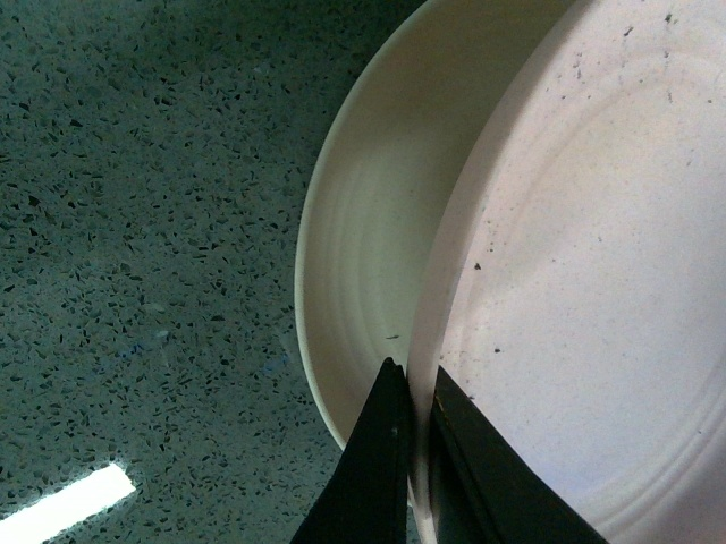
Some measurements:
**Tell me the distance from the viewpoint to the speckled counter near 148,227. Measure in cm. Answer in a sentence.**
The depth of the speckled counter near 148,227 is 14.2 cm.

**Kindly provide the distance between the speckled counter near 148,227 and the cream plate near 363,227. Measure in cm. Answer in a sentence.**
The speckled counter near 148,227 and the cream plate near 363,227 are 7.0 cm apart.

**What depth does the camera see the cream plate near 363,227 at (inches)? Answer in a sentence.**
From the lens, the cream plate near 363,227 is about 6.3 in away.

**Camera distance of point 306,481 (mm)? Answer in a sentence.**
The distance between the lens and point 306,481 is 181 mm.

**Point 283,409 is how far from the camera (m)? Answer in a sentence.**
Relative to the camera, point 283,409 sits at a depth of 0.171 m.

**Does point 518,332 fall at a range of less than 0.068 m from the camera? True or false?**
False

